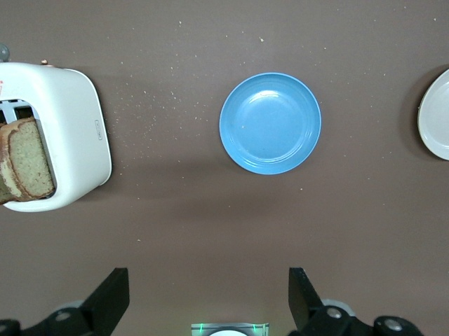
### Moving the bread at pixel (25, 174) horizontally to reach the blue plate at pixel (270, 118): right or left?
right

### In this image, should the gripper shift left or right to widen the gap between itself and the toaster?
right

### compared to the bread, is the blue plate at pixel (270, 118) closer to or farther from the camera?
farther

### Considering only up and down in the image, which one takes the gripper away from the blue plate at pixel (270, 118)?
down

### Which way, up or down in the image, would the blue plate at pixel (270, 118) have to slide to end up at the bread?
down

### To put the toaster at the bread, which way in the frame must it move? Answer with up or down.
down

